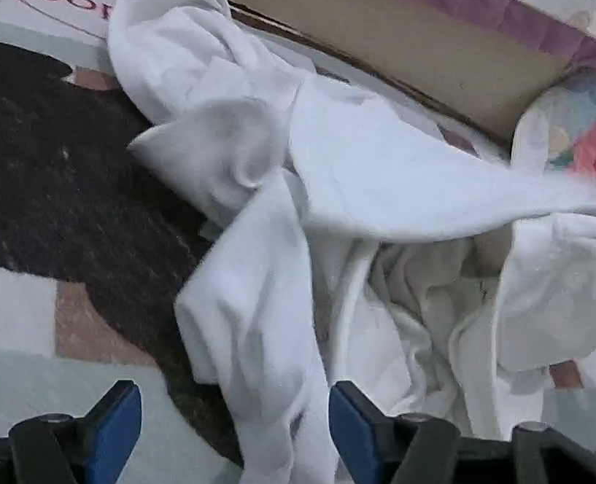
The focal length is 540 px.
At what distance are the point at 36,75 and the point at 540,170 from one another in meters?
0.638

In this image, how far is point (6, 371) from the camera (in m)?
0.188

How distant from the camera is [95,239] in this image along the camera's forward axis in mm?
251

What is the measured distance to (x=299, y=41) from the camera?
53.8cm

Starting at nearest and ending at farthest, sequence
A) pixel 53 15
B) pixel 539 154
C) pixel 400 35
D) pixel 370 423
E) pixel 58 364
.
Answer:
pixel 370 423, pixel 58 364, pixel 53 15, pixel 400 35, pixel 539 154

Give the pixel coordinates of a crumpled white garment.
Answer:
(297, 194)

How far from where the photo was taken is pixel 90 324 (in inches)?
8.79

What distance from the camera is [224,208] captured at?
0.854 ft

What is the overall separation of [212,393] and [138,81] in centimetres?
19.7

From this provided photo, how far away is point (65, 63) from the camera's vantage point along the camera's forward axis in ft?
1.038

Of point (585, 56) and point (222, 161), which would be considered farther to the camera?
point (585, 56)

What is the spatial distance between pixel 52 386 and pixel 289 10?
44.6cm

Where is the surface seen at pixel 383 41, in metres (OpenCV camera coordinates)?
(0.098, -0.220, 0.571)

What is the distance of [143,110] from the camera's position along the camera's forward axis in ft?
1.059

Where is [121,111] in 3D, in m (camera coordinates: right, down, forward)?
(-0.107, -0.081, 0.317)

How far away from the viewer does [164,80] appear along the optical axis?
0.326 metres

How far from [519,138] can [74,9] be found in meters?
0.563

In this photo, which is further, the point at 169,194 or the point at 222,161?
the point at 169,194
